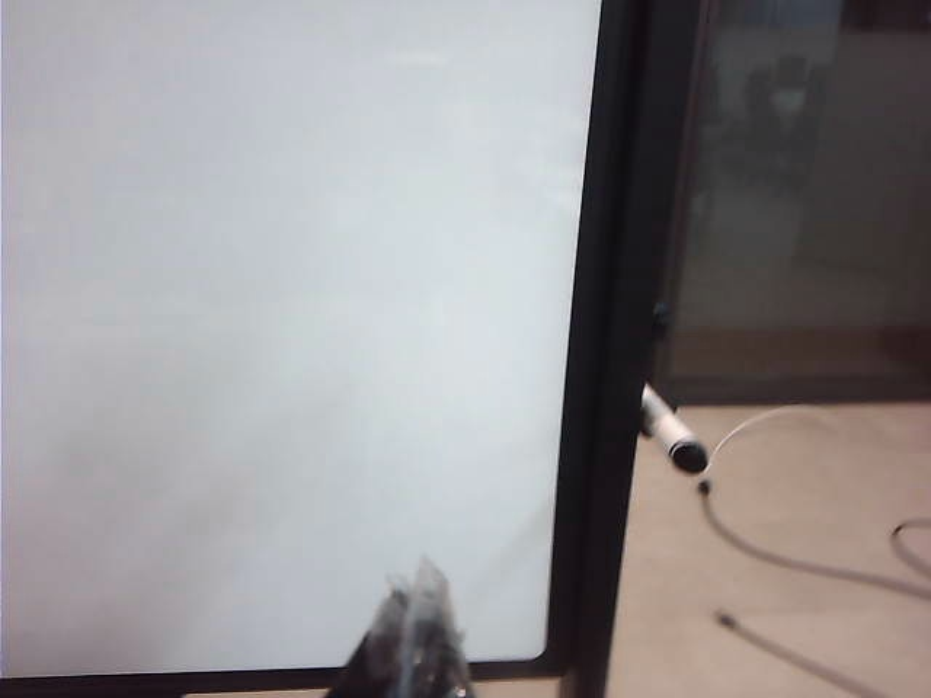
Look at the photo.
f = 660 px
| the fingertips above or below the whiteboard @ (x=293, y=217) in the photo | below |
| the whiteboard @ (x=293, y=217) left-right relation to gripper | left |
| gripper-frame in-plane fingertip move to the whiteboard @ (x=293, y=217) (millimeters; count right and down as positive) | -75, 22 |
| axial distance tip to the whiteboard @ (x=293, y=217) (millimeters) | 213 |
